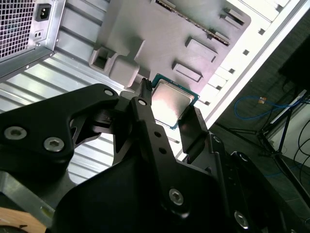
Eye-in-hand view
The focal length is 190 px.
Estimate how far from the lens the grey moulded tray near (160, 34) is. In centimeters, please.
Relative to the camera, the grey moulded tray near (160, 34) sits at a depth of 32.9 cm.
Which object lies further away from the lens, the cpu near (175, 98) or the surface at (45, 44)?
Depth comparison of the cpu near (175, 98) and the surface at (45, 44): the farther is the surface at (45, 44).
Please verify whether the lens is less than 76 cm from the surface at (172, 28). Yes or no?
Yes
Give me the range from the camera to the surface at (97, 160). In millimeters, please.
From the lens, the surface at (97, 160) is about 503 mm away.
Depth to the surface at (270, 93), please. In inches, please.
The surface at (270, 93) is at a depth of 50.9 in.
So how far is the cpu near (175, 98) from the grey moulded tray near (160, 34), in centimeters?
distance from the cpu near (175, 98) to the grey moulded tray near (160, 34) is roughly 22.1 cm
